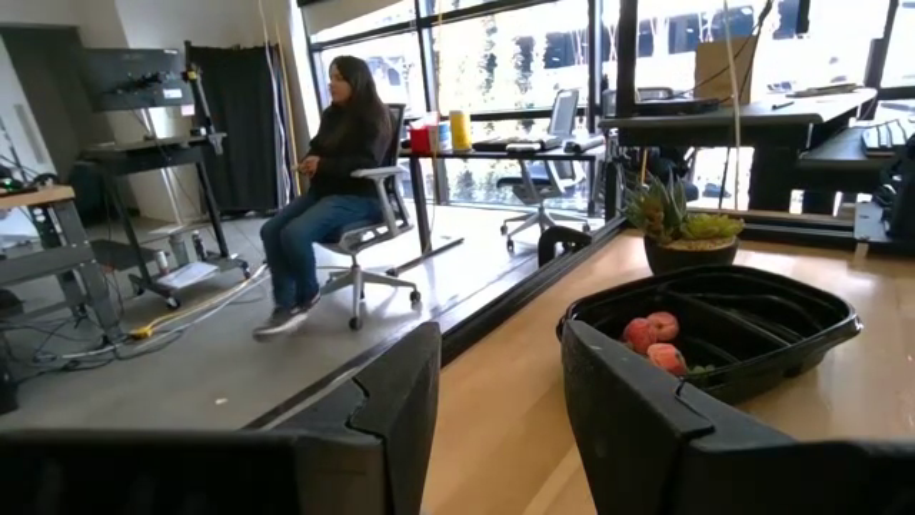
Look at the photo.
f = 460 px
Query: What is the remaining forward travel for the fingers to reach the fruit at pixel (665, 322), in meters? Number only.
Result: 0.277
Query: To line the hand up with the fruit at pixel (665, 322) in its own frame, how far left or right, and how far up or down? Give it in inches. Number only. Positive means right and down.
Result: (+6.8, +5.4)
